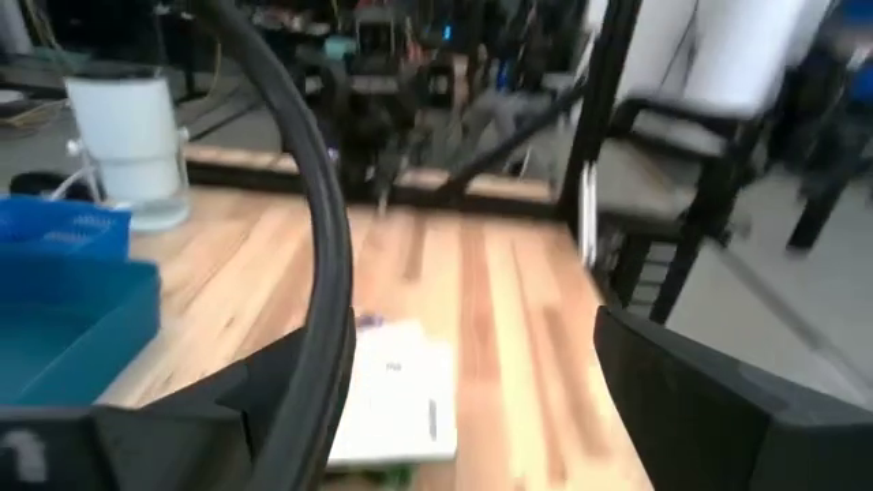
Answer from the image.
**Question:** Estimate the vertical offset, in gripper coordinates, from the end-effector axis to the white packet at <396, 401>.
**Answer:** Go 5.8 inches down.

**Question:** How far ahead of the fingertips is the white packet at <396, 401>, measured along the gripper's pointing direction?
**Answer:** Close to 6.1 inches.

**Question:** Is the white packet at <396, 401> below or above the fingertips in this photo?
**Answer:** In the photo, the white packet at <396, 401> is below the fingertips.

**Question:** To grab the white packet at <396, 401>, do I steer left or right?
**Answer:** Should be left.

